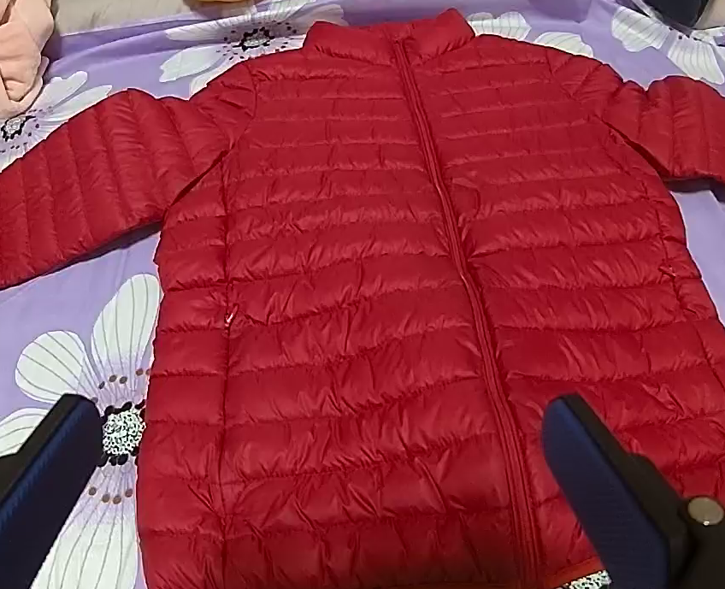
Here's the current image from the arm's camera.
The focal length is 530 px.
Input: Compare the depth of the spot at pixel 578,3 and the spot at pixel 293,326; which is closer to the camera? Reply in plain English.
Output: The spot at pixel 578,3 and the spot at pixel 293,326 differ in depth, and the closer of them is the spot at pixel 293,326.
Input: The spot at pixel 88,427 or the spot at pixel 18,168: which one is nearer the camera? Reply in plain English.
Output: Comparing the spot at pixel 88,427 and the spot at pixel 18,168, the smaller distance from the camera belongs to the spot at pixel 88,427.
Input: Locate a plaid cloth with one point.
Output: I can't tell, because I don't see any plaid cloth.
Input: What's the camera's distance to the red quilted puffer jacket seen at 413,290, in inches? Reply in plain English.
Output: From where the picture was taken, the red quilted puffer jacket seen at 413,290 is about 12.7 inches away.
